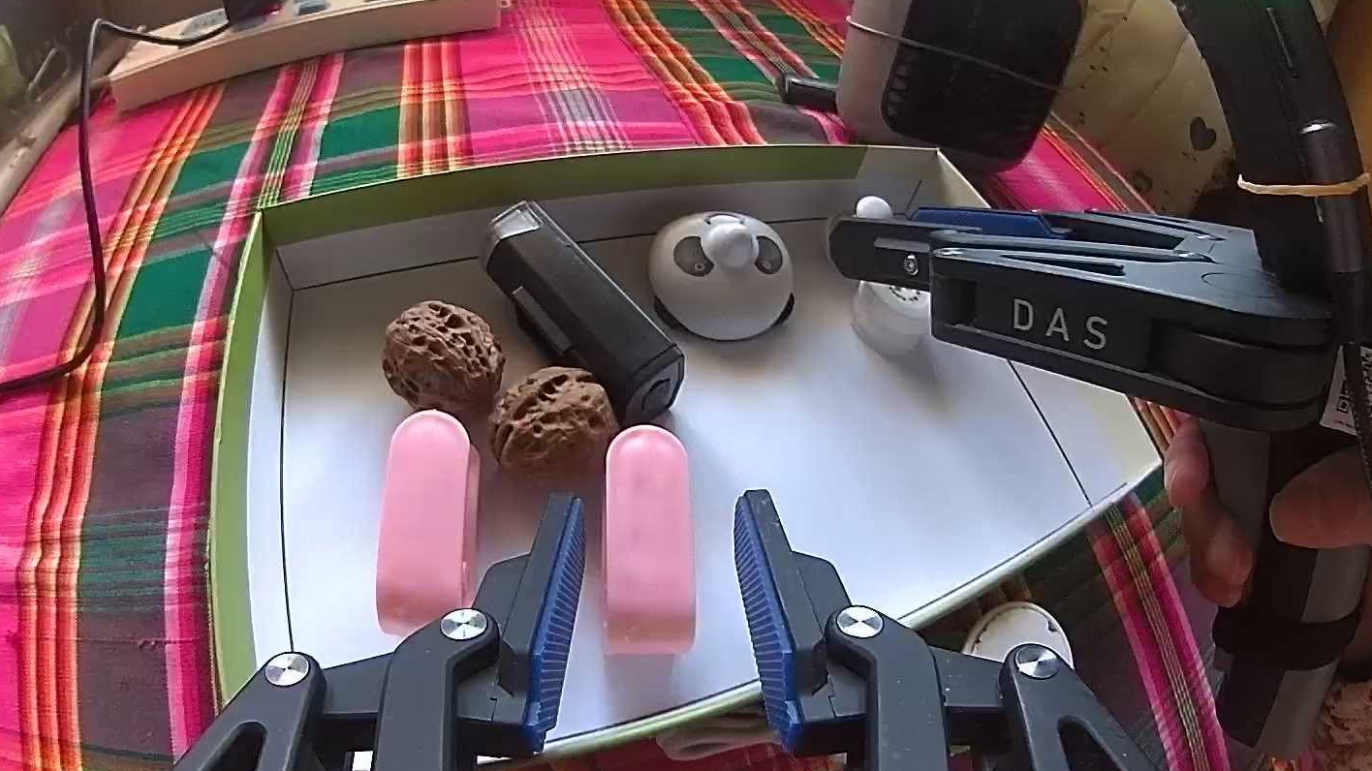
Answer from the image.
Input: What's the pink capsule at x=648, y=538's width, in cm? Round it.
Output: 2 cm
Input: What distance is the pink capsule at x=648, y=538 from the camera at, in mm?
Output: 114 mm
